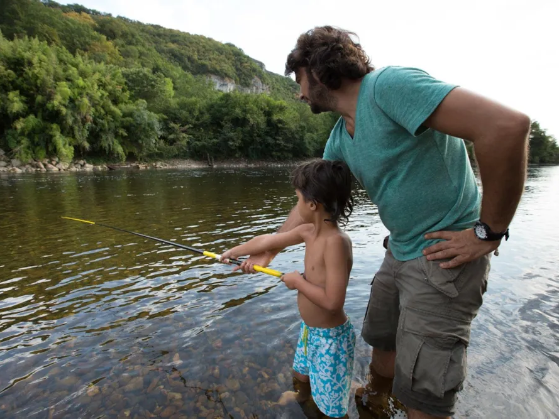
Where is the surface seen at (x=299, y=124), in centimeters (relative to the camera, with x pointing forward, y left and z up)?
(5986, -342, 1457)

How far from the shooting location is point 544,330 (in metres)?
3.85

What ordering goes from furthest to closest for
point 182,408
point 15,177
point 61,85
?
point 61,85 → point 15,177 → point 182,408

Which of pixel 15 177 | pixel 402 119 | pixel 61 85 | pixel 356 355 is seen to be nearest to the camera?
pixel 402 119

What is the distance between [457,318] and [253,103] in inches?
2323

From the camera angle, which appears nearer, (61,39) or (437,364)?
(437,364)

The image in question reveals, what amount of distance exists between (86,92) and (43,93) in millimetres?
4368

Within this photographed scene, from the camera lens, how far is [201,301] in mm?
4584

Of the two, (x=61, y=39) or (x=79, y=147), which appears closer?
(x=79, y=147)

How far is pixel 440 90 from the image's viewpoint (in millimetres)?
1405

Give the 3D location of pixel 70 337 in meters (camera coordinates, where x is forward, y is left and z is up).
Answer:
(3.68, 2.20, -1.34)

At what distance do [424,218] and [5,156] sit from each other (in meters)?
40.1

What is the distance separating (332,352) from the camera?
2.26 metres

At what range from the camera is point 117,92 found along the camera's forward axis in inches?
1674

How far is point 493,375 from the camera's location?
9.95 ft

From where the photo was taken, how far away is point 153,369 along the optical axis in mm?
3138

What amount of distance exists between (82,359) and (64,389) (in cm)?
42

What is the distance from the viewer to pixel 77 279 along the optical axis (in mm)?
5309

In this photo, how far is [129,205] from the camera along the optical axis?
12.2 meters

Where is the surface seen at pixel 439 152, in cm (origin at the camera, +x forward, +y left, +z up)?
(165, -75, 27)

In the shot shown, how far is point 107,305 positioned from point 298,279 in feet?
10.7

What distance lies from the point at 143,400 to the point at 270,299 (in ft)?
6.93

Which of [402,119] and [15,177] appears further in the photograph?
[15,177]
